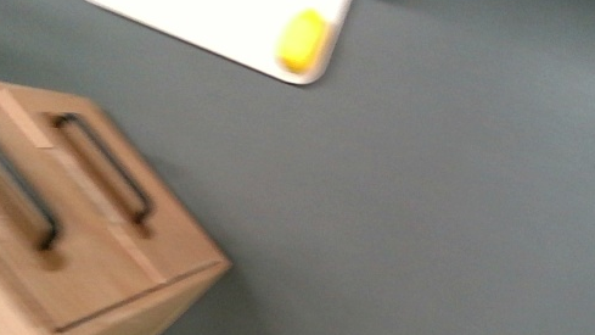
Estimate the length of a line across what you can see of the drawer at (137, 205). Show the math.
Actual size ≈ 32.7 cm
Endpoints: (37, 89), (194, 272)
Size in pixels = √((194 − 37)² + (272 − 89)²) = 241 px
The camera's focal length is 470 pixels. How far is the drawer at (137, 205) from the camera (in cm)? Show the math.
Depth = focal length × actual size / size in pixels = 470 × 32.7 / 241 = 63.8 cm
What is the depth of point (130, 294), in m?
0.501
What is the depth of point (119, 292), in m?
0.489
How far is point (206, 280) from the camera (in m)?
0.645
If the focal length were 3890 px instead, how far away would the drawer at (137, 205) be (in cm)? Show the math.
Depth = focal length × actual size / size in pixels = 3890 × 32.7 / 241 = 527.8 cm
